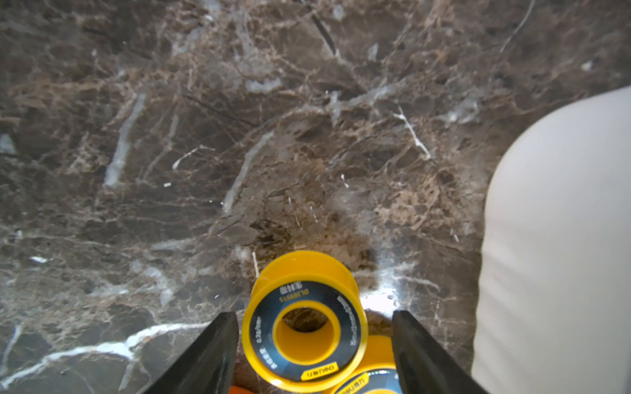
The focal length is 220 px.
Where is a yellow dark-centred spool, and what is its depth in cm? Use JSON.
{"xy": [303, 361], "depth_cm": 10.0}
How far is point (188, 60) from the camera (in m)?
0.093
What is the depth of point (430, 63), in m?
0.095
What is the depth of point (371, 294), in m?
0.113
